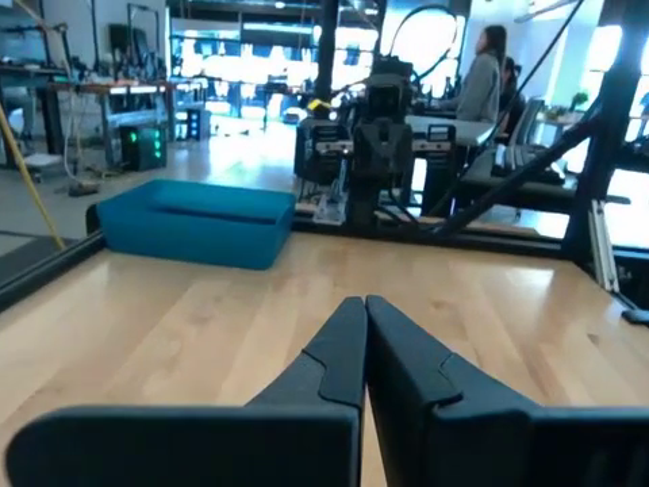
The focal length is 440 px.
<question>Give the depth of point column 179, row 275 relative to the camera. [cm] Round it. Leave out the unit.</question>
<answer>56</answer>
<question>Give the depth of point column 633, row 290 relative to the camera. [cm] Round it. Leave out the unit.</question>
<answer>73</answer>
<question>Give the depth of point column 65, row 158 relative to the camera. [cm] Round it. Leave out the unit.</question>
<answer>404</answer>
<question>Give the depth of point column 360, row 267 relative to the camera. [cm] Round it. Leave out the unit.</question>
<answer>63</answer>
<question>Give the depth of point column 33, row 210 relative to the camera. [cm] Round it. Leave out the unit.</question>
<answer>328</answer>
<question>Give the depth of point column 0, row 426 relative to the camera. [cm] Round it. Leave out the unit.</question>
<answer>30</answer>
<question>I'm wondering how far point column 179, row 275 is from point column 360, row 267. [cm] Round it. Leave out the unit.</question>
<answer>25</answer>
<question>Quick one: depth of point column 104, row 92 (cm)? Round it. Leave out the unit.</question>
<answer>417</answer>
